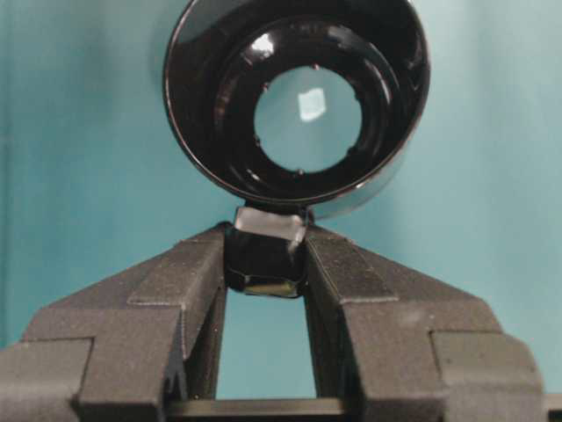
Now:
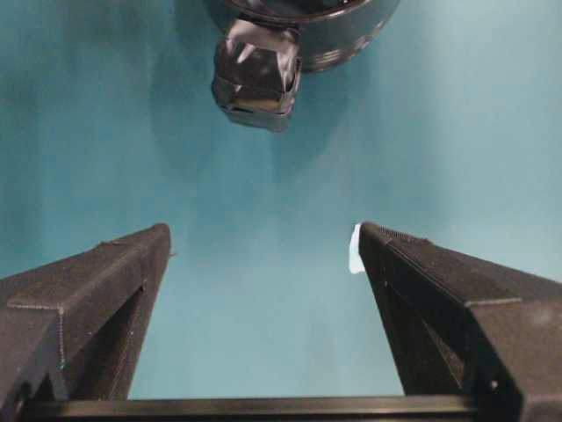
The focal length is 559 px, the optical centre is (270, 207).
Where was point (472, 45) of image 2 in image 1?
[424, 161]
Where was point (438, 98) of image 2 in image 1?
[398, 203]
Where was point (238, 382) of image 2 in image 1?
out of view
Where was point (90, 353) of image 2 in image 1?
on the gripper
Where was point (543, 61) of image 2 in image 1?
[483, 172]
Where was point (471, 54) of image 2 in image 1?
[423, 168]
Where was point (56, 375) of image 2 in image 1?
on the gripper
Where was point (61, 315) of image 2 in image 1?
on the gripper
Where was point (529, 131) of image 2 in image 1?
[475, 230]
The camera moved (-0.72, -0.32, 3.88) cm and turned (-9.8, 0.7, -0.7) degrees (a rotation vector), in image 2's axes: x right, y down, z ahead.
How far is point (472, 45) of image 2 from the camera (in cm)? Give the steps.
Match in image 1: (424, 161)
Lens distortion: small
Corrected for the turn = (424, 161) rotated by (9.8, -0.7, 0.7) degrees = (422, 65)
Disparity in x = 422 - 472 = -50 px
Pixels from centre = 422 - 270 = 152 px
Depth = (focal length * move right - pixels from centre * move ahead) / disparity = (559 * (-0.72) - 152 * 3.88) / (-50) = (-402.48 - 589.76) / (-50) = -992.24 / (-50) = 19.8 cm
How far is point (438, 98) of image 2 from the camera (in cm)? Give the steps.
Match in image 1: (398, 203)
Lens distortion: small
Corrected for the turn = (398, 203) rotated by (9.8, -0.7, 0.7) degrees = (393, 108)
Disparity in x = 393 - 438 = -45 px
Pixels from centre = 393 - 270 = 123 px
Depth = (focal length * move right - pixels from centre * move ahead) / disparity = (559 * (-0.72) - 123 * 3.88) / (-45) = (-402.48 - 477.24) / (-45) = -879.72 / (-45) = 19.5 cm
